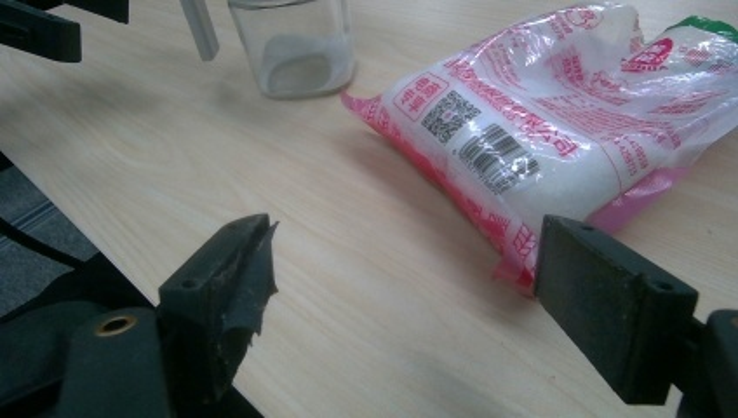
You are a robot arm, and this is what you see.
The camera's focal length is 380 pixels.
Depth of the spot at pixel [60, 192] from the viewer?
9 inches
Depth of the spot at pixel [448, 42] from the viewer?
12 inches
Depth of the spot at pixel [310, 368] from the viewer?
6 inches
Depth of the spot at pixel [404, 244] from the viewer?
7 inches
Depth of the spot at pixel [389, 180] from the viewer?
8 inches
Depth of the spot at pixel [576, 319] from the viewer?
3 inches
